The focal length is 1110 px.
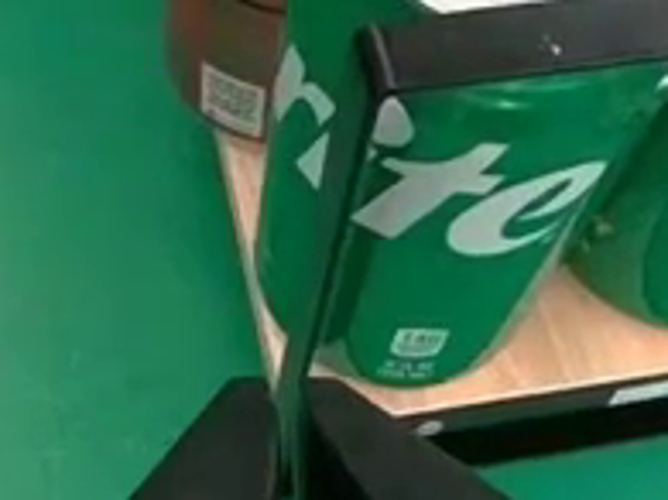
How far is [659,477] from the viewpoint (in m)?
0.308

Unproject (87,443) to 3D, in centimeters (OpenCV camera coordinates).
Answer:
(-6.6, 5.1, 29.1)

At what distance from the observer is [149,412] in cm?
29.8

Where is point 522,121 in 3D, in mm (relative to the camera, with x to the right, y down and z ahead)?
(26, -18, 164)

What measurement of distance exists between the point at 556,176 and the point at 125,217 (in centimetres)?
17.4

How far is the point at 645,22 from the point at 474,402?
0.133 metres

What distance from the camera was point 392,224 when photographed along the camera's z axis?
185 mm

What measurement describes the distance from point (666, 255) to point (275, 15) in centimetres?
9.7

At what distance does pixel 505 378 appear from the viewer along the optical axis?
0.872 ft

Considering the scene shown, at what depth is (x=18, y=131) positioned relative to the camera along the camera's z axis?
1.096 ft

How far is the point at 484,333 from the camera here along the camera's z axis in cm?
23.5

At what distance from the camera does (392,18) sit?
164 millimetres

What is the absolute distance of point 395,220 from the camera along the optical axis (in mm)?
184

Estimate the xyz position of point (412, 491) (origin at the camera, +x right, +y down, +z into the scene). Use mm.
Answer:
(5, 17, 81)

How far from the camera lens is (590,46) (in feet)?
0.469
